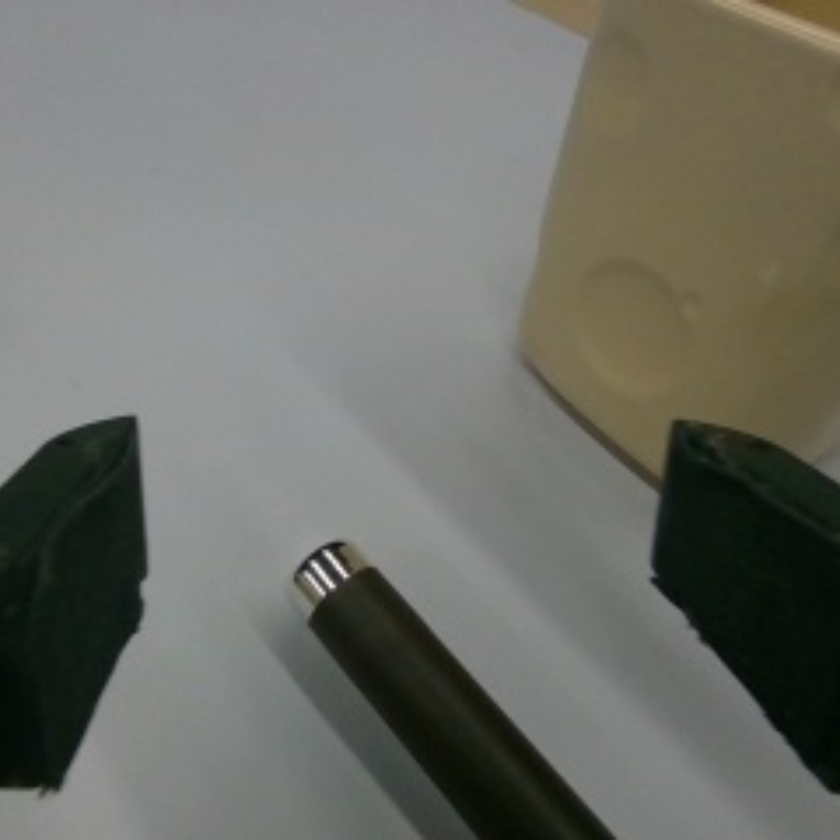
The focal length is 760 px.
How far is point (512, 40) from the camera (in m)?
0.365
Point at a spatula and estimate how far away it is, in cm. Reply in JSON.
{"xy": [435, 687], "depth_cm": 14.1}
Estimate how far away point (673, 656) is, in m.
0.167
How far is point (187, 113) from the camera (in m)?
0.315
